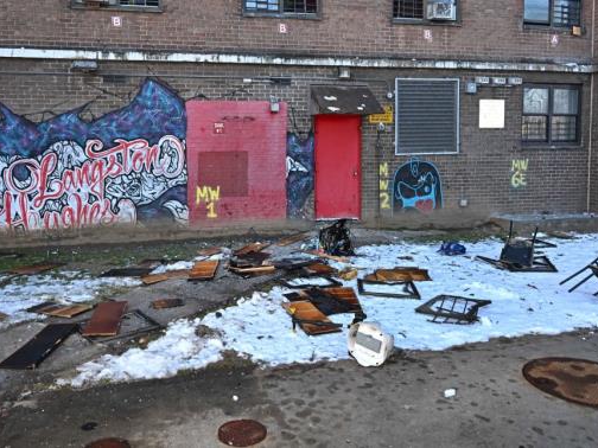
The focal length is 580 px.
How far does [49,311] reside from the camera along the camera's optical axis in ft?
22.5

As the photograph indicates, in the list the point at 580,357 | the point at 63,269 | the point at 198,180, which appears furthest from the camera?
the point at 198,180

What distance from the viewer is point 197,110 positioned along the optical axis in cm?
1153

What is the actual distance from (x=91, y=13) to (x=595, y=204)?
38.6 feet

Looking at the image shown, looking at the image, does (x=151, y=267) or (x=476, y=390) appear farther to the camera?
(x=151, y=267)

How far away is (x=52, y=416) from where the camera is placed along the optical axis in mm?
4469

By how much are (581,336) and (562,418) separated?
7.27 feet

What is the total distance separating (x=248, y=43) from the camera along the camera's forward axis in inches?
460

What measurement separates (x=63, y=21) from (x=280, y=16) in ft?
13.4

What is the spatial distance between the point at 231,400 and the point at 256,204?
296 inches

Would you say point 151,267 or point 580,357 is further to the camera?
point 151,267

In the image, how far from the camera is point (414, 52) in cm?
1251

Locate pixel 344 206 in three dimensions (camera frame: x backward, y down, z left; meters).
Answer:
(-12.51, -0.37, -0.98)

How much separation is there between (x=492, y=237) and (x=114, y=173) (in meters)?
7.71

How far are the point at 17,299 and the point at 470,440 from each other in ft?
19.2

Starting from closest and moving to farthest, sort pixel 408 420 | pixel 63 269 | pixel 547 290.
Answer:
pixel 408 420, pixel 547 290, pixel 63 269

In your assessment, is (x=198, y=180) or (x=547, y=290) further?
(x=198, y=180)

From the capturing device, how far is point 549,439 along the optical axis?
401 centimetres

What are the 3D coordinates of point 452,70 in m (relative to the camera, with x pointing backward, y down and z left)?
(-12.67, -3.35, -3.35)

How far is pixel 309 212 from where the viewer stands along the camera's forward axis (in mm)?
12311

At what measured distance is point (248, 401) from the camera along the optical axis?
15.3 ft

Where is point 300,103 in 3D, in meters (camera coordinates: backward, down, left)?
(-12.04, -2.48, -0.04)

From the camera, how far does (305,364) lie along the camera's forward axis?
5.38 meters
